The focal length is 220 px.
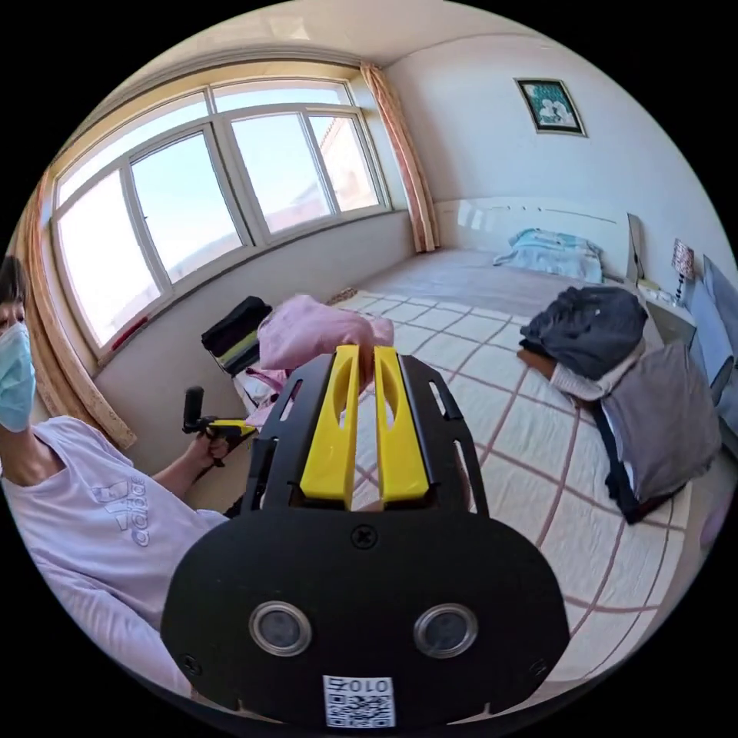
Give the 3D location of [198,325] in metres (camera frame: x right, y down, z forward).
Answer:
(-1.073, -0.323, 1.084)

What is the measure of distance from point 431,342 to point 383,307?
0.474 meters

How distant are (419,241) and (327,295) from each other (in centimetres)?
115.6

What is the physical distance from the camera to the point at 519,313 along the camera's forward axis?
813mm

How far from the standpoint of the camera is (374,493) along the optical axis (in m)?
0.430

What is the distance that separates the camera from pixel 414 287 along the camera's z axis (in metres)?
1.316

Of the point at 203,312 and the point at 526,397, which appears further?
the point at 203,312

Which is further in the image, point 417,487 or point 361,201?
point 361,201

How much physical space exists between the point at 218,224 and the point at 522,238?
2.317 metres

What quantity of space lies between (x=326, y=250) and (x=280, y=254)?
1.168ft

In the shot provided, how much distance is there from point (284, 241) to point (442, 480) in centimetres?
166.7

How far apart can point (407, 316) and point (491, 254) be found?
1289 mm

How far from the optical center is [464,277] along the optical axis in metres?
1.266

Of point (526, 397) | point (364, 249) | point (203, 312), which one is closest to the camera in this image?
point (526, 397)

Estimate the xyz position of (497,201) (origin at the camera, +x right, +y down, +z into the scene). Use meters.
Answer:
(1.163, -1.596, 1.359)

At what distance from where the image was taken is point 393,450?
71mm

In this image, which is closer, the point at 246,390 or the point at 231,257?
the point at 246,390

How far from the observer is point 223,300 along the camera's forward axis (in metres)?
1.134

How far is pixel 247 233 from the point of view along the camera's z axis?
121.5 centimetres

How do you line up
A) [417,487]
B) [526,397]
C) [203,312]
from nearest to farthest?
1. [417,487]
2. [526,397]
3. [203,312]

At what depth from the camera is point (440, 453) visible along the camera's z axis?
0.069 meters

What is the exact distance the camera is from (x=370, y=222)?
1.584m

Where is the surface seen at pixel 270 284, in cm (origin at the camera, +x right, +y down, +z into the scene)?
(-66.8, -61.9, 128.7)
